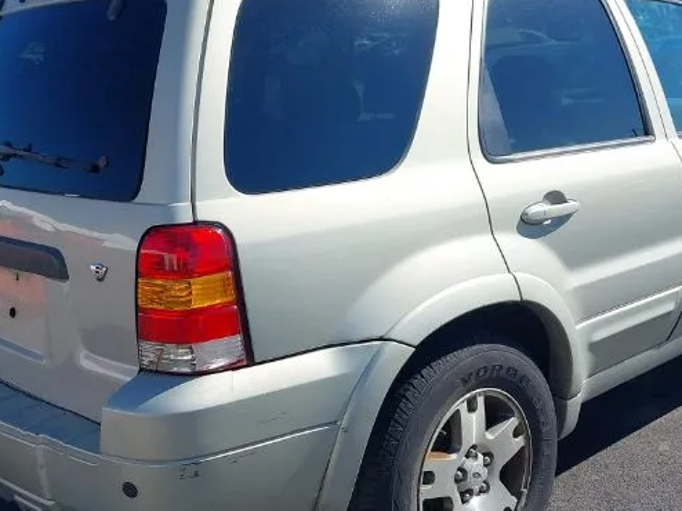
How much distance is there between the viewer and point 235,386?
90.9 inches

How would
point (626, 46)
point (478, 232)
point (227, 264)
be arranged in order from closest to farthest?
1. point (227, 264)
2. point (478, 232)
3. point (626, 46)

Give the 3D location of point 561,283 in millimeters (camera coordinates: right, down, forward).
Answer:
(685, 88, 3053)

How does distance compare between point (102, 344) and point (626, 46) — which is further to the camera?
point (626, 46)

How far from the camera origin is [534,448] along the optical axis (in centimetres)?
305

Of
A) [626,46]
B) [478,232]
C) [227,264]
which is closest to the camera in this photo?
[227,264]

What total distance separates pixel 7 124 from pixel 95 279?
0.70 m

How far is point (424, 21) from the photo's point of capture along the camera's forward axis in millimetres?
2845

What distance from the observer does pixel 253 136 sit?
2.42 metres

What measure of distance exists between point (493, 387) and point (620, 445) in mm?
1329

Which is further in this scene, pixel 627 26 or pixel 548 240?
pixel 627 26

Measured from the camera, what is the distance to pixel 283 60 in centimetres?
253

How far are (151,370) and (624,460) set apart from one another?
2.20m

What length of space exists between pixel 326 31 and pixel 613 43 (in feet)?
4.43

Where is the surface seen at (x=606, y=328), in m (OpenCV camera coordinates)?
(0.89, 0.24, 3.29)

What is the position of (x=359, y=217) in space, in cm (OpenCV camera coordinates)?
(5, -10, 250)

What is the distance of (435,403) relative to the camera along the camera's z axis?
8.80 feet

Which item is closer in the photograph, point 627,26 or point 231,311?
point 231,311

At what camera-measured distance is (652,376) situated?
187 inches

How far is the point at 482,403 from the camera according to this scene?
287cm

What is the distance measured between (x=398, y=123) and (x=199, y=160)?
640mm

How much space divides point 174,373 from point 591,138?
1.72 metres

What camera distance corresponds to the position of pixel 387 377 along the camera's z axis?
2.52 metres
